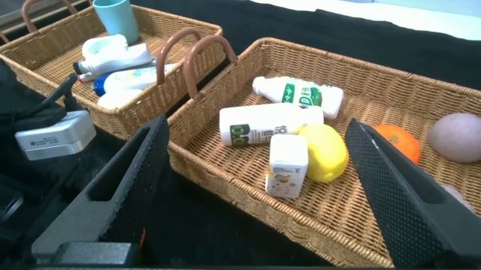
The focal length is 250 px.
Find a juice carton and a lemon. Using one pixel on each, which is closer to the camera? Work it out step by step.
Juice carton: pixel (286, 165), depth ≈ 26.6 cm
Lemon: pixel (324, 152), depth ≈ 29.7 cm
Depths: 26.6 < 29.7
Closer: juice carton
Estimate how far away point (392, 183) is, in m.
0.090
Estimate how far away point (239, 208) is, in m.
0.322
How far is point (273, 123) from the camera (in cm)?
34.9
